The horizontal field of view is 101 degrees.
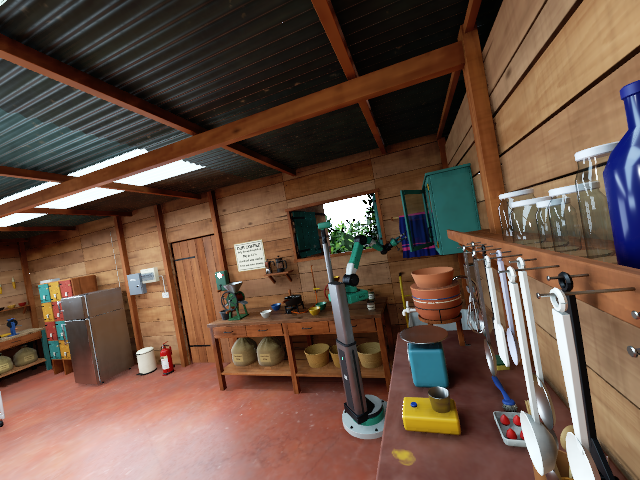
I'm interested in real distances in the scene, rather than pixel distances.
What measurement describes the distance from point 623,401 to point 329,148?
271.2 centimetres

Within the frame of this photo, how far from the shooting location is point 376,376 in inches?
105.78

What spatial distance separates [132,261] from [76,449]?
109.61 inches

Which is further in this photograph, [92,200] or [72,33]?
[92,200]

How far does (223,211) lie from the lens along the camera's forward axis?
3960 millimetres

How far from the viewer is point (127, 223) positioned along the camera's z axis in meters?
4.669

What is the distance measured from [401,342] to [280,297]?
7.346 ft

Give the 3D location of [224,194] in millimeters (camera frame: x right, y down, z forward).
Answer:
(-1421, -677, 3931)

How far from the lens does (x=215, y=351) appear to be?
132.20 inches

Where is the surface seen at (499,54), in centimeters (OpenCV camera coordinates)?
(74.2, -76.6, 109.2)

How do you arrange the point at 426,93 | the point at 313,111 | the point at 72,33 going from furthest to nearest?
the point at 426,93 > the point at 313,111 > the point at 72,33

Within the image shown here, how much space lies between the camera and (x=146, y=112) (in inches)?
61.45

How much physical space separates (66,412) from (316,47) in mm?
5137

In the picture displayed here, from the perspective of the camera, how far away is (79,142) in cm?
196.7

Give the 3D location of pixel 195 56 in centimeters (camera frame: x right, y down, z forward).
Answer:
(-60.9, -89.8, 129.3)

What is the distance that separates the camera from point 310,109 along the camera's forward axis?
1.605 m

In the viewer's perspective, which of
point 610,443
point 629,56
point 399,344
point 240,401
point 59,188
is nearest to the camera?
point 629,56

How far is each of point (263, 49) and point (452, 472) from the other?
1882 mm

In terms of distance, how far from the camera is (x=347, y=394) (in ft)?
7.751

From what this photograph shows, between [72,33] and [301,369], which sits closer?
[72,33]

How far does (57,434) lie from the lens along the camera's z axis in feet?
9.913

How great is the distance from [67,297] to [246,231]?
3309 mm

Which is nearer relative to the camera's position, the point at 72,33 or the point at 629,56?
the point at 629,56
